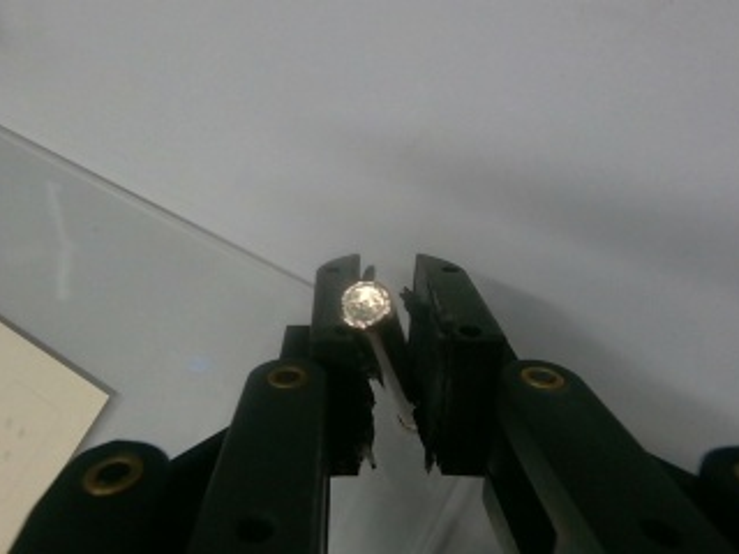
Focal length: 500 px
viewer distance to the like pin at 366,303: 8.8 cm
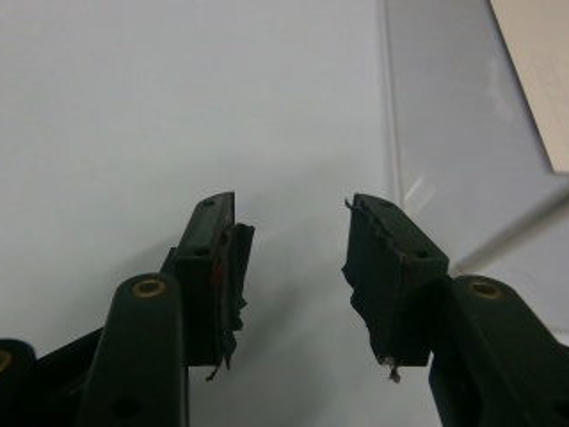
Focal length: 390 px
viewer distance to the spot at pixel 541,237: 15.8 cm
